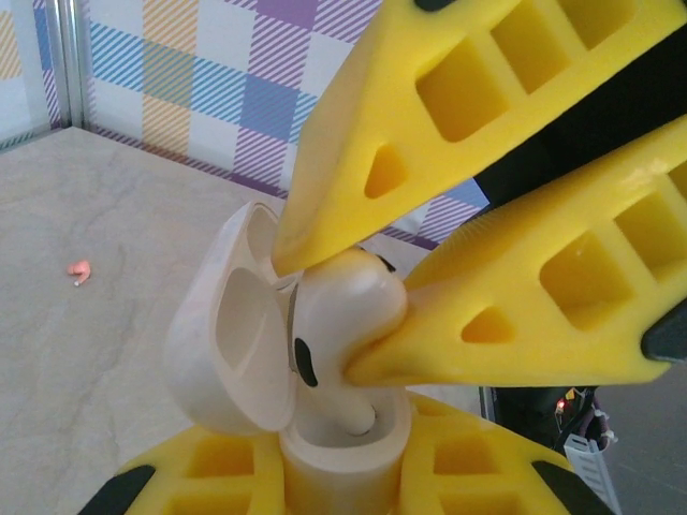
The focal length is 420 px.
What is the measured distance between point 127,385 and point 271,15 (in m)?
0.538

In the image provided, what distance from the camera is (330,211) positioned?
1.98 inches

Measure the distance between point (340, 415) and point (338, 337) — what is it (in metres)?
0.016

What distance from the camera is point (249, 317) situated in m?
0.071

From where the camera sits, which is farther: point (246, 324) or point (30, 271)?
point (30, 271)

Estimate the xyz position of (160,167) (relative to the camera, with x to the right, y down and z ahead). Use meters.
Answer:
(-0.287, -0.147, 0.680)

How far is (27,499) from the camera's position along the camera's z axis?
287 millimetres

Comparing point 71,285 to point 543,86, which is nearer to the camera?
point 543,86

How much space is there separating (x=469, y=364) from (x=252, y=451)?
0.037 meters

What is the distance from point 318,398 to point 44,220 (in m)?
0.572

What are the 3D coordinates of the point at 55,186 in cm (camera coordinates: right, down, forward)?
(-38.4, -9.9, 56.8)

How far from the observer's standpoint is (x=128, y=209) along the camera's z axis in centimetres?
57.1

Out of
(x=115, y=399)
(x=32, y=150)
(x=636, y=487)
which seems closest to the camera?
(x=115, y=399)

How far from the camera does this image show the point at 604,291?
55 millimetres

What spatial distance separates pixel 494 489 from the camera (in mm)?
54

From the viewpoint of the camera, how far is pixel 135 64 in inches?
27.17

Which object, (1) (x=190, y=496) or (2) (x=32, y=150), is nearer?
(1) (x=190, y=496)

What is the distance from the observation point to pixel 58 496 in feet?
0.960

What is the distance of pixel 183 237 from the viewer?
55.4cm

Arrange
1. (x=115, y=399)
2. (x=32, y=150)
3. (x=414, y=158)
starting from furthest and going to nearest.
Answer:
(x=32, y=150) > (x=115, y=399) > (x=414, y=158)

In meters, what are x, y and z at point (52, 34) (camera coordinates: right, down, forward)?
(-0.444, -0.349, 0.649)

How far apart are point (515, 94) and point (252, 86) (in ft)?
2.272

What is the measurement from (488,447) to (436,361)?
0.025 meters
